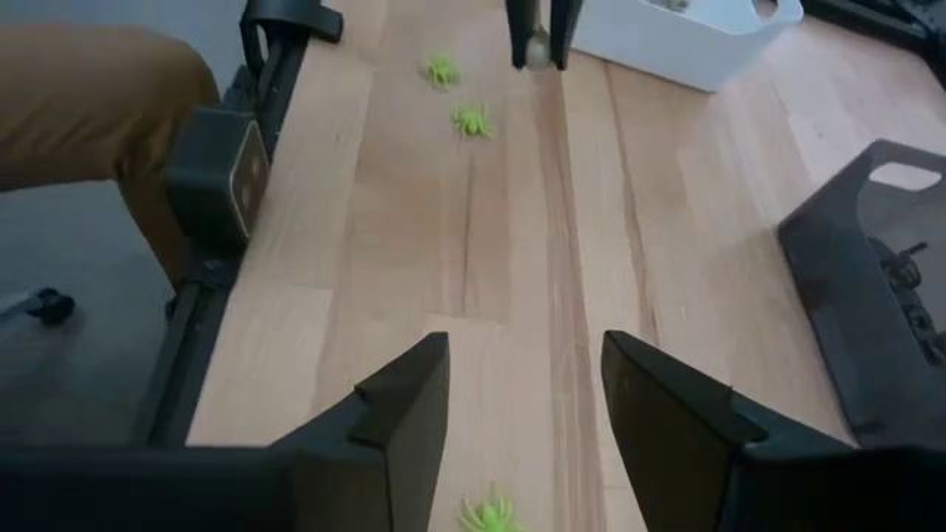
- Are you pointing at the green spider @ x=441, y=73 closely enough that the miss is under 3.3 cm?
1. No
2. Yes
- 1
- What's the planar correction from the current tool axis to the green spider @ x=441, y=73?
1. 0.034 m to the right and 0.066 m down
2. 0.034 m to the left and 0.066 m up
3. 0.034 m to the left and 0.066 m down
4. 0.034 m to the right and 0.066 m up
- 2
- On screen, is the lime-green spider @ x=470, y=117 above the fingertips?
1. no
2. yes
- 2
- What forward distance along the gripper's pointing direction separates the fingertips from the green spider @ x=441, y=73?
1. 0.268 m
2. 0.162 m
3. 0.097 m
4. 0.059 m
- 1
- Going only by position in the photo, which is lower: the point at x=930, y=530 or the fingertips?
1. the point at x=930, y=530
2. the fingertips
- 1
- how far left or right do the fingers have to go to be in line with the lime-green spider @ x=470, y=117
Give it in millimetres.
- 13 mm to the left
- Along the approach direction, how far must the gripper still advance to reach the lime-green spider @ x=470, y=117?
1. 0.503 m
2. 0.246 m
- 2
